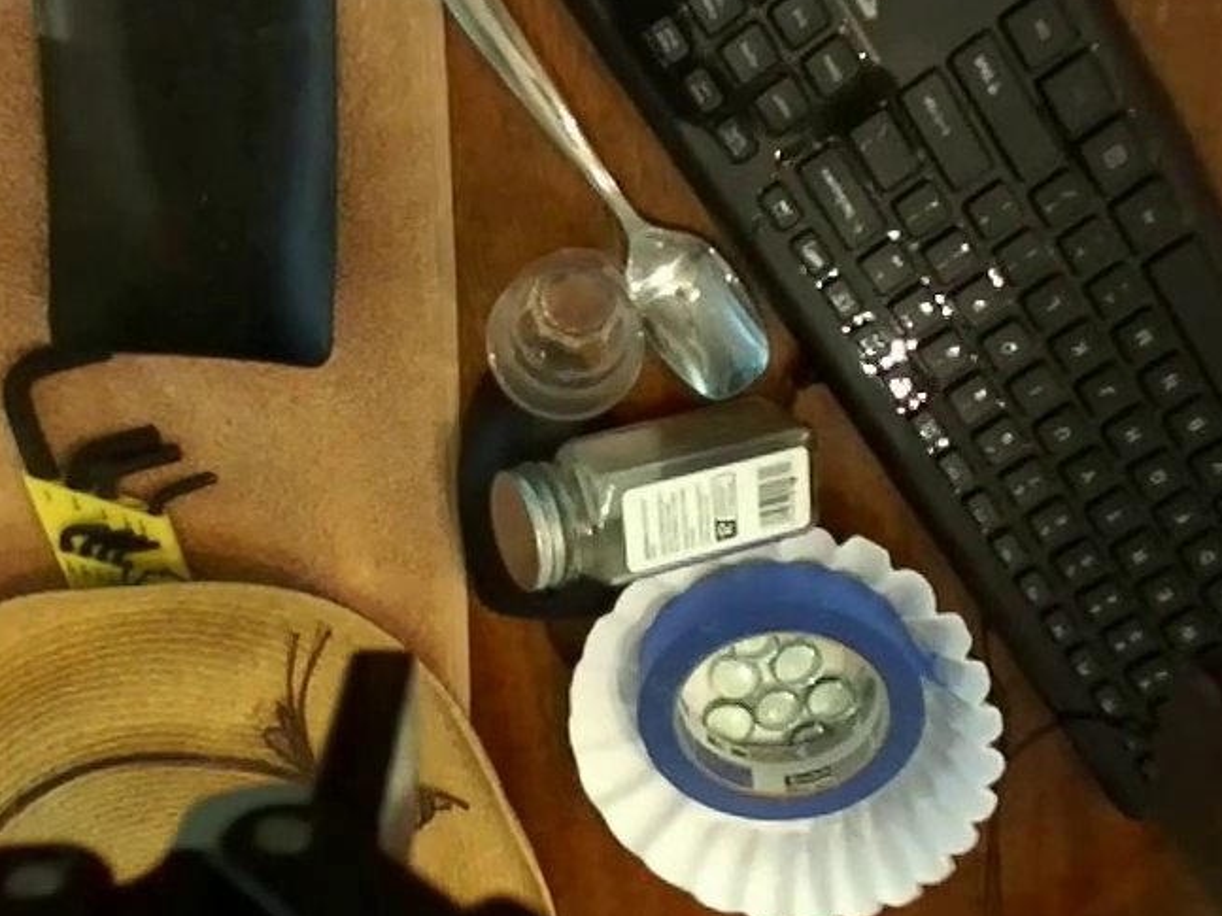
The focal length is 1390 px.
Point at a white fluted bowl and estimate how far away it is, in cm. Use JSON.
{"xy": [784, 879], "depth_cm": 55.3}
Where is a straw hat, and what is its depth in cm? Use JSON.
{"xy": [112, 643], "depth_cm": 53.0}
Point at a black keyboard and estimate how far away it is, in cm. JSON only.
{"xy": [1003, 248], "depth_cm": 45.8}
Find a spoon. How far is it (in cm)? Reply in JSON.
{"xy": [697, 312], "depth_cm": 47.7}
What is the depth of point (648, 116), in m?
0.46
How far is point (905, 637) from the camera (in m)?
0.51
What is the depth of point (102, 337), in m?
0.49
